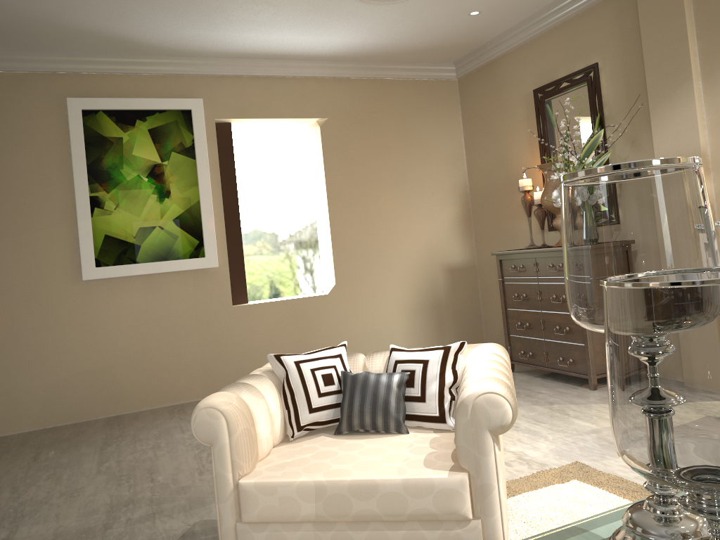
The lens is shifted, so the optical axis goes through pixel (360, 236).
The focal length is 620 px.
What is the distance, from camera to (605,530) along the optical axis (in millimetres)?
3844

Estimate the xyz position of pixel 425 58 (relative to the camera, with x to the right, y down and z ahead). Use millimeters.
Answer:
(517, -1419, 4947)

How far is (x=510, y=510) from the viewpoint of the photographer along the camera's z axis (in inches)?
79.9

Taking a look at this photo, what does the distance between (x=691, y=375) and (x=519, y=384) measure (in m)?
3.17

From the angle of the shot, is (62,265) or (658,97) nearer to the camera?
(658,97)

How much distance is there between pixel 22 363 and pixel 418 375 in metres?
3.04

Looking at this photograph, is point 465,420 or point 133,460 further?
point 133,460

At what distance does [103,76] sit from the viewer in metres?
4.15

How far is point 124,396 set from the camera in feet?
13.4

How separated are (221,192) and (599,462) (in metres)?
3.11

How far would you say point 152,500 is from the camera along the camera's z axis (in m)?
2.46

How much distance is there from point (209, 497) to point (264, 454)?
87 cm

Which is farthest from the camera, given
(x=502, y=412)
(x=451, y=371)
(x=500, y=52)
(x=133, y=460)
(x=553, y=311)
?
(x=500, y=52)

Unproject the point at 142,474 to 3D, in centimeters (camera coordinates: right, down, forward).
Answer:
(-98, 107, 280)

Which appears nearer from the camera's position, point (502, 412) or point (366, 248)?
point (502, 412)

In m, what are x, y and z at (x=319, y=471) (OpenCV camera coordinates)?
(-0.10, 0.60, 1.59)

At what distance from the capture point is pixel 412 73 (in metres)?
5.05

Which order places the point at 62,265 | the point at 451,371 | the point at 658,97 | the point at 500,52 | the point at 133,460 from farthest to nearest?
the point at 500,52 > the point at 62,265 > the point at 658,97 > the point at 133,460 > the point at 451,371

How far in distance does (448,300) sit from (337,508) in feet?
11.9

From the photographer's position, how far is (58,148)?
158 inches

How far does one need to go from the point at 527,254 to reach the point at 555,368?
0.71 m

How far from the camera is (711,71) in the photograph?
315 centimetres

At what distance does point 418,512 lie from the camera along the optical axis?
4.89ft
